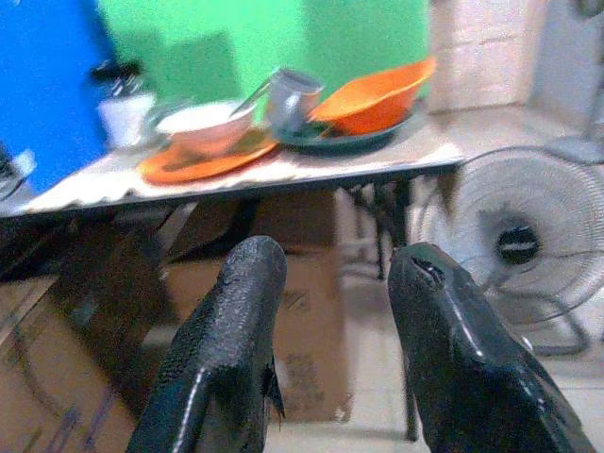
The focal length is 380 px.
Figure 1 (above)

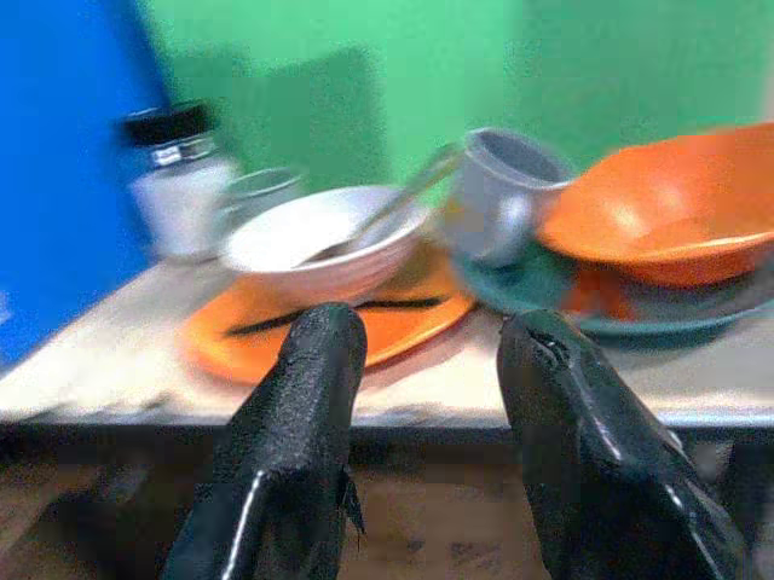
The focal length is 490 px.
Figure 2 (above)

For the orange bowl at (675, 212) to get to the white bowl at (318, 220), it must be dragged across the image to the left.
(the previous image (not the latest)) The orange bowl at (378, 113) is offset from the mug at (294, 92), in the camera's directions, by 0.119 m to the right, 0.044 m down and 0.038 m back.
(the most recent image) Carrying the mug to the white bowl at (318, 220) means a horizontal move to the left in the frame.
